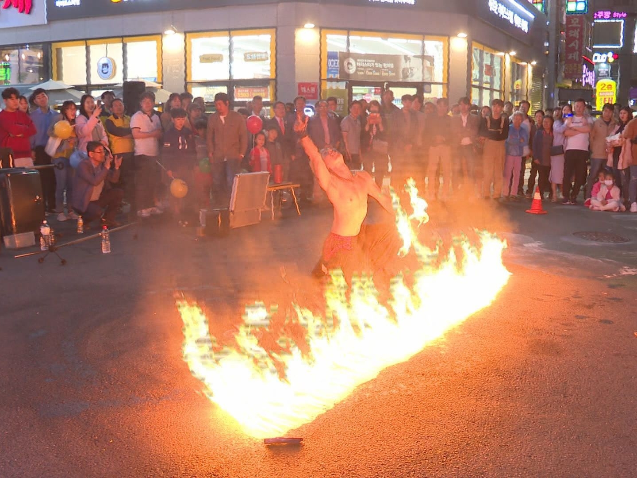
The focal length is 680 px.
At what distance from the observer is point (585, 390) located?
450 cm

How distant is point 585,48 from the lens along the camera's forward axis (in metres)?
47.9

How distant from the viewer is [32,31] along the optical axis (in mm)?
23716

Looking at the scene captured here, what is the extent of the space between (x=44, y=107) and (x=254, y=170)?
388 centimetres

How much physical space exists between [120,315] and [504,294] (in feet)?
12.4

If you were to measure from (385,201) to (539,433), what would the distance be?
2968mm

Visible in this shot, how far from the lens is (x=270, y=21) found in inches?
800

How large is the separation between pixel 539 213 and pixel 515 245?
3466 millimetres

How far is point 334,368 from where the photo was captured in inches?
188

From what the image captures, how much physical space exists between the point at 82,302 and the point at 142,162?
577 centimetres

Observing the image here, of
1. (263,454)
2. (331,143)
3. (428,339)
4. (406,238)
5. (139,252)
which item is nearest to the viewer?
(263,454)

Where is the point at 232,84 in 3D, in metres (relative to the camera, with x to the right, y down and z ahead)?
(-2.68, -4.82, 21.26)

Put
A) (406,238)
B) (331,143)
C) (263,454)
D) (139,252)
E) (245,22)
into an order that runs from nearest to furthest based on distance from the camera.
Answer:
1. (263,454)
2. (406,238)
3. (139,252)
4. (331,143)
5. (245,22)

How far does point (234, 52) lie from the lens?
69.2 feet

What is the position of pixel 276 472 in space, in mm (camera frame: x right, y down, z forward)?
(-214, 1179, 3447)

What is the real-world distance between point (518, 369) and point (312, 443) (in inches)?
72.2

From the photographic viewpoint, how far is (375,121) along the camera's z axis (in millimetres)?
13715

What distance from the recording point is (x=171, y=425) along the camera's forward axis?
3.97 metres

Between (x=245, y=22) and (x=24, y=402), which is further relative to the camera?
(x=245, y=22)

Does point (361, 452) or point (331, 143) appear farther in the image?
point (331, 143)

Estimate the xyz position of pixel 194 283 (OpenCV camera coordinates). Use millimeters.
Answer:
(-1342, 487, 7393)

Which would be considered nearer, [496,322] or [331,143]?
[496,322]

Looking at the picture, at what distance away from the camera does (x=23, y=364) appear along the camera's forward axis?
4.97 m
